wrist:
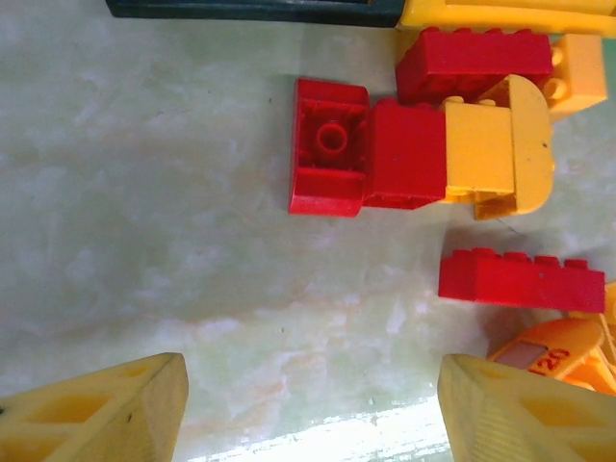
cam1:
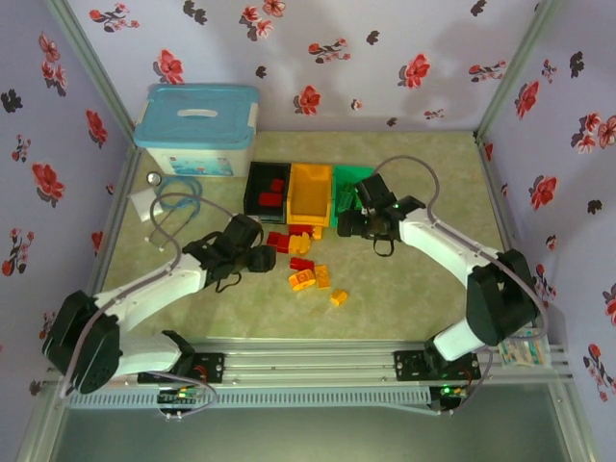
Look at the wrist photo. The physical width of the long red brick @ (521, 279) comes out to 23 millimeters.
